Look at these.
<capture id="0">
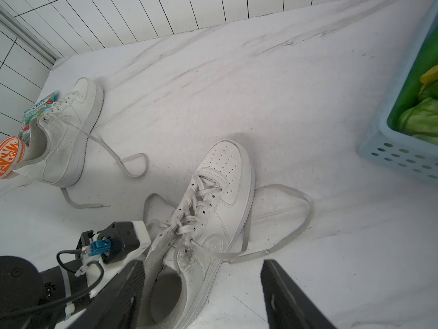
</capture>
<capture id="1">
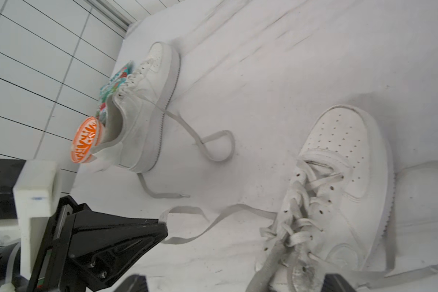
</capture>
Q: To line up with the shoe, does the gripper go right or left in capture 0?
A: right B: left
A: B
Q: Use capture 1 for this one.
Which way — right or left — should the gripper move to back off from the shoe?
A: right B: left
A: B
